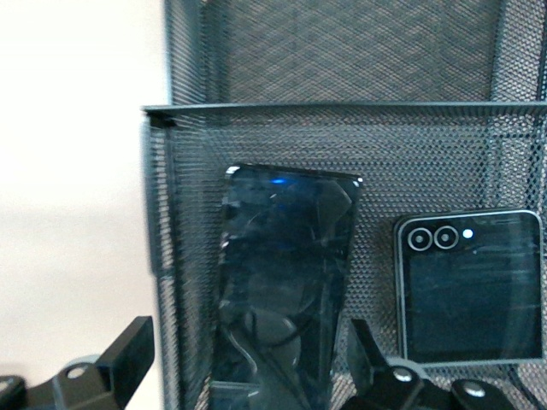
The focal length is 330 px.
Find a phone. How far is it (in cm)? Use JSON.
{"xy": [467, 266], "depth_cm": 16.9}
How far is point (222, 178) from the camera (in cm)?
24.5
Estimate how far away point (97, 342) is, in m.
0.345
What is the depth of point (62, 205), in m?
0.328
